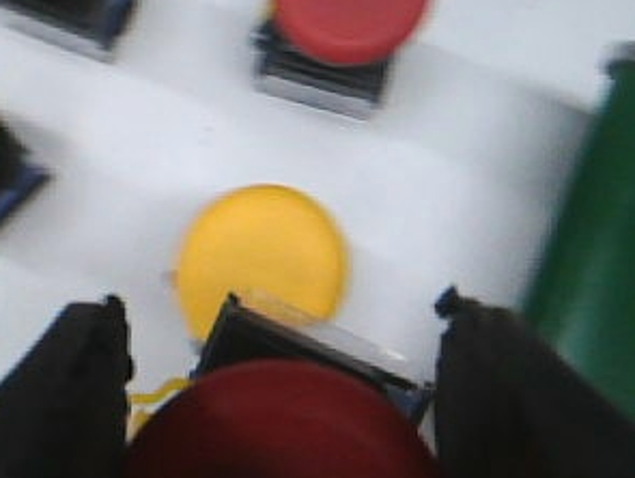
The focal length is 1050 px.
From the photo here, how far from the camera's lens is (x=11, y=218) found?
0.300 metres

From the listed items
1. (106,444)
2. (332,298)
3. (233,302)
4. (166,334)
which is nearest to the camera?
(106,444)

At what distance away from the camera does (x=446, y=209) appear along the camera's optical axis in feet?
1.014

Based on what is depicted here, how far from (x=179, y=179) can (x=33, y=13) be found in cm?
6.3

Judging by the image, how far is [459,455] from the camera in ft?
0.399

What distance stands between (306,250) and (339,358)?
76 mm

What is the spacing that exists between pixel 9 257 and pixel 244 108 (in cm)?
7.9

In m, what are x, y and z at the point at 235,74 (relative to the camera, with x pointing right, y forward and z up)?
(-0.024, 0.309, 0.049)

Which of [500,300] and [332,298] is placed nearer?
[332,298]

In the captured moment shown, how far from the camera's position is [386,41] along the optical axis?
237 mm

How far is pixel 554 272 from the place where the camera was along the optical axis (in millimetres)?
243

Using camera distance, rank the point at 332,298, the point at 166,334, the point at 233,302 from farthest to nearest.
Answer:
the point at 166,334 > the point at 332,298 > the point at 233,302

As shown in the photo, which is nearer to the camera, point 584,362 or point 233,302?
point 233,302

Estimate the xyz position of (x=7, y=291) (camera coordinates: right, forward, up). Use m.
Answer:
(-0.087, 0.299, -0.015)

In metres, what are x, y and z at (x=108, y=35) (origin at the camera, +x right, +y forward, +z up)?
(-0.058, 0.290, 0.057)

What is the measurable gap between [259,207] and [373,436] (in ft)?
0.392

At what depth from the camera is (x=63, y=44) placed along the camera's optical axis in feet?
0.979

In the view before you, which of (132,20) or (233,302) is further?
(132,20)

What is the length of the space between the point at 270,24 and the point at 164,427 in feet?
0.552

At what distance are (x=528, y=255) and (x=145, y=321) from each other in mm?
111

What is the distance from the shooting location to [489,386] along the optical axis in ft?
0.367

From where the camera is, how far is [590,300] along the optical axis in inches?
9.44

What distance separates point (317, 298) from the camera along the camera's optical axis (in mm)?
229
